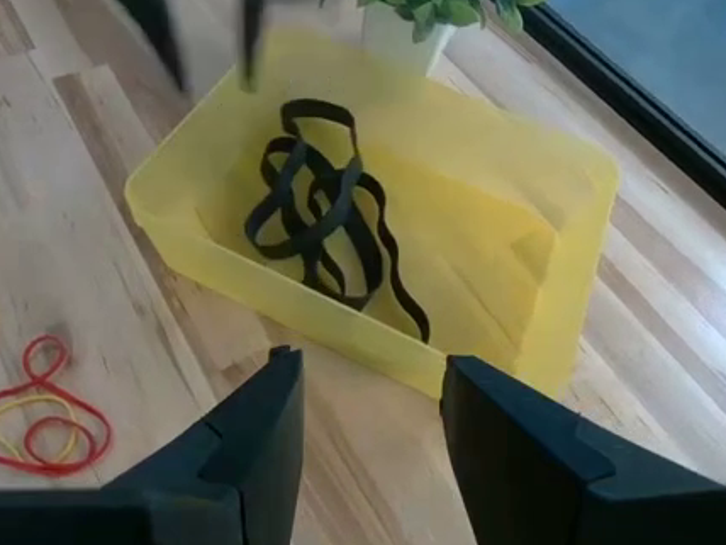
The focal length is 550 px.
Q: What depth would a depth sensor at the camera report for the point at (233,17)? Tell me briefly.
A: About 48.8 centimetres from the camera.
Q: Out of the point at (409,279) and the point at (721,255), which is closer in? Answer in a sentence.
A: Pretty sure it's the point at (409,279).
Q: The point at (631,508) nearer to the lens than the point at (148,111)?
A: yes
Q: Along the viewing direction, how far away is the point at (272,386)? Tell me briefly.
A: Somewhere near 8.7 centimetres.
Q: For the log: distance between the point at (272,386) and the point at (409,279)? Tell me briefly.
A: approx 28.9 centimetres
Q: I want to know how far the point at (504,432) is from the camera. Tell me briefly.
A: Roughly 7.8 centimetres.
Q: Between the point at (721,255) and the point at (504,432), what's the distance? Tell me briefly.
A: About 43.7 centimetres.
